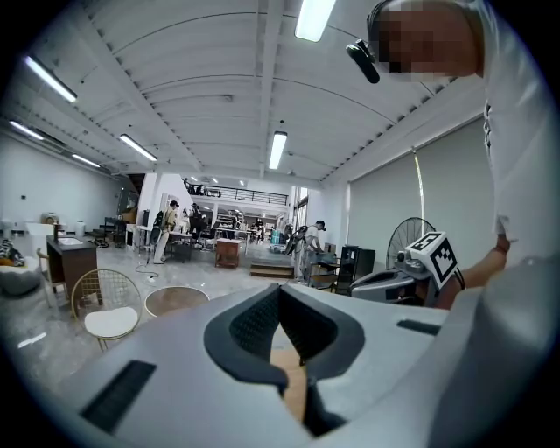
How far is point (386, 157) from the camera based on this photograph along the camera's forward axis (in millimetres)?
1831

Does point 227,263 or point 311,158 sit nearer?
point 311,158

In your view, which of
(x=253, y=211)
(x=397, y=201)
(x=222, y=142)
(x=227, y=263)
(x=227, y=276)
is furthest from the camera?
(x=253, y=211)

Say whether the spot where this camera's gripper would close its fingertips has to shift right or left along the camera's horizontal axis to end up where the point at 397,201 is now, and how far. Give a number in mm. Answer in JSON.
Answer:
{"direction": "right", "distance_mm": 1946}

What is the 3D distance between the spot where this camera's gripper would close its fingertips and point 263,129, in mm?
2303

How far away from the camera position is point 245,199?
517.7 centimetres

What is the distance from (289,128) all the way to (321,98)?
781 millimetres

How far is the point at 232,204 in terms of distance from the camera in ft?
16.618

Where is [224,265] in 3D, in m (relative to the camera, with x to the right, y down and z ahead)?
(-1.551, 1.364, 3.561)

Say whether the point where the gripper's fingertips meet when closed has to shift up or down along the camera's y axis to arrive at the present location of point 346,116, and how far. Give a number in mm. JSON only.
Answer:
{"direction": "up", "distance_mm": 1565}

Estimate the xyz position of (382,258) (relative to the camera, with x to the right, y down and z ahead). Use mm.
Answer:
(1815, 694, 1888)

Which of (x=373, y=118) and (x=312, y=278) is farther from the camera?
(x=312, y=278)

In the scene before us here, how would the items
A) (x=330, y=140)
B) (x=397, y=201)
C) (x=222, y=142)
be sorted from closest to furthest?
1. (x=397, y=201)
2. (x=330, y=140)
3. (x=222, y=142)

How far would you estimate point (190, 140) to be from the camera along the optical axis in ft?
7.827

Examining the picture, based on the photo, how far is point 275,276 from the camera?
3.239 meters

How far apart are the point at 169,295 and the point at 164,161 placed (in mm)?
4270

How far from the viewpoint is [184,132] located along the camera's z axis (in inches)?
82.03

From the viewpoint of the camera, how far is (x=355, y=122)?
159.3cm

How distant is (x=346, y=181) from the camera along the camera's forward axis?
309.3 cm

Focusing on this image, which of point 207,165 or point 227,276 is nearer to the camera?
point 227,276

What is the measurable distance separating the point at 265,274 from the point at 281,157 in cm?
294.0

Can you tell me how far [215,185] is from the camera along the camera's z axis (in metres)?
5.022

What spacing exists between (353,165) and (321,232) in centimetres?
214.2

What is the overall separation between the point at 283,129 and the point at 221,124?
111.9 cm

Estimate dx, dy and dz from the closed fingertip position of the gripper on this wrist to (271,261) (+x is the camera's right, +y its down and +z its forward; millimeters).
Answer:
(-204, 1272, 3880)

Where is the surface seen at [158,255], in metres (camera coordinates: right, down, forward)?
(-3.006, 0.945, 2.603)

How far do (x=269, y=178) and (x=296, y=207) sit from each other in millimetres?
1794
